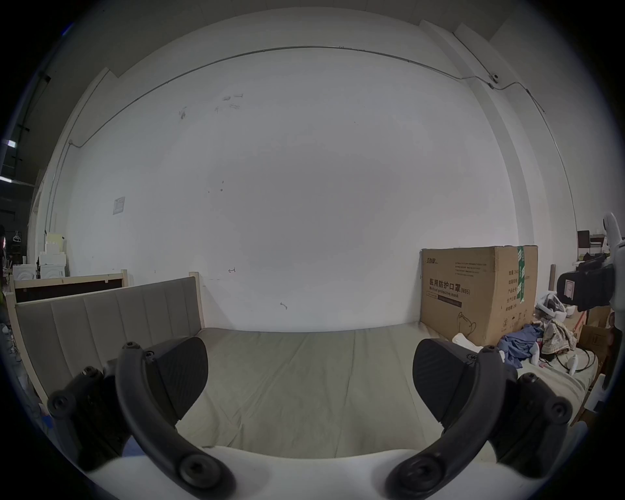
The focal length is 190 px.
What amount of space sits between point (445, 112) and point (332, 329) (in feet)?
7.232

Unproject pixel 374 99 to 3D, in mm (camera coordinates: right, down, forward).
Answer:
(514, -1266, 1151)

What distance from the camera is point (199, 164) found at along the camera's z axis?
1.136 metres

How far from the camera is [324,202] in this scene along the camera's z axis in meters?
1.131

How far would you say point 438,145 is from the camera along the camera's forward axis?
1140 mm

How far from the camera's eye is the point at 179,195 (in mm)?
1130

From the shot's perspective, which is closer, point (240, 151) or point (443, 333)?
point (443, 333)

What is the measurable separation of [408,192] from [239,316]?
1.423 m

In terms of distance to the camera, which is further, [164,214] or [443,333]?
[164,214]

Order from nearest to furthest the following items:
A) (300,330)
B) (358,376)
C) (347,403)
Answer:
1. (347,403)
2. (358,376)
3. (300,330)

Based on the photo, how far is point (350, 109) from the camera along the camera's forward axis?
114.7 centimetres

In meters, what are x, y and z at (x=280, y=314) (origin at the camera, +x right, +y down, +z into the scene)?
(-0.205, 0.405, 1.116)

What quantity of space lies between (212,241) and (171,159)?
0.871 metres

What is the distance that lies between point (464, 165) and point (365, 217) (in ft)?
3.651

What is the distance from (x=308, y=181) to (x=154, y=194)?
129.2 cm

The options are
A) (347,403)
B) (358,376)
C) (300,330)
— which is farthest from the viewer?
(300,330)

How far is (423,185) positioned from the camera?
3.716 ft

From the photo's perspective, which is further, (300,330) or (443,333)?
(300,330)

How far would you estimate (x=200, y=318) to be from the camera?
3.484 ft

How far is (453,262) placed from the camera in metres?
0.795

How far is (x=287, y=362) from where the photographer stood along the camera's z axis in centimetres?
72.3

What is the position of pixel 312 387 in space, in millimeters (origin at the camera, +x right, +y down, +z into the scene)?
(1, 488, 545)

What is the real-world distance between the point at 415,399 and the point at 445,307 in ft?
2.067
